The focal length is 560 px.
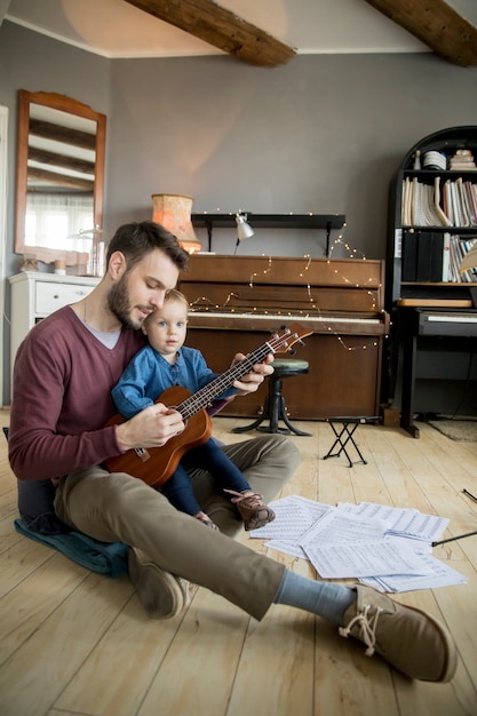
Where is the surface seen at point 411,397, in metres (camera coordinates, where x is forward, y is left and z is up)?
(3.57, -1.10, -0.25)

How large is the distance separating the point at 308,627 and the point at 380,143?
146 inches

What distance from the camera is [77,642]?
44.4 inches

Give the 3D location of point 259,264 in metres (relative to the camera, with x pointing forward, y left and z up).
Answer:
(3.80, -0.14, 0.63)

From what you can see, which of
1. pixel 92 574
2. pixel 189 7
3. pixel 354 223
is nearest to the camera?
pixel 92 574

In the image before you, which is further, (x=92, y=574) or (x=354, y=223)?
(x=354, y=223)

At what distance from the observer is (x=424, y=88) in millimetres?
4035

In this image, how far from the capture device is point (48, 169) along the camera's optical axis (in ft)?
13.1

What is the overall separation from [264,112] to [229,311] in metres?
1.62

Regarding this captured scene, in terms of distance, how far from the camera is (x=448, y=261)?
3.85 metres

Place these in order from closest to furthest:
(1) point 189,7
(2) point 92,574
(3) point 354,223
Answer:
(2) point 92,574 < (1) point 189,7 < (3) point 354,223

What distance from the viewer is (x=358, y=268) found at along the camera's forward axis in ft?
12.3

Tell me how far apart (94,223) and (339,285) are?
1877mm

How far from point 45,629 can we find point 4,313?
312 centimetres

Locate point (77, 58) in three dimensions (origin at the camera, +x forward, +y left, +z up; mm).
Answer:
(4078, 1173, 2175)

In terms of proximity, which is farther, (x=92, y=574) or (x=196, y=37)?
(x=196, y=37)

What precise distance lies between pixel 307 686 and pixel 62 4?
4300mm

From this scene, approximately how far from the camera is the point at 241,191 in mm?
4203

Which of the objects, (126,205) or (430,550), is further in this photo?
(126,205)

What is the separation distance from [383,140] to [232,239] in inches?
51.7

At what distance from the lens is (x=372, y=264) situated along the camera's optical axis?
12.3 feet

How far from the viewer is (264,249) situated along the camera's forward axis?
4.23 meters

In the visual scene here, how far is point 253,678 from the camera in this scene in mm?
1020
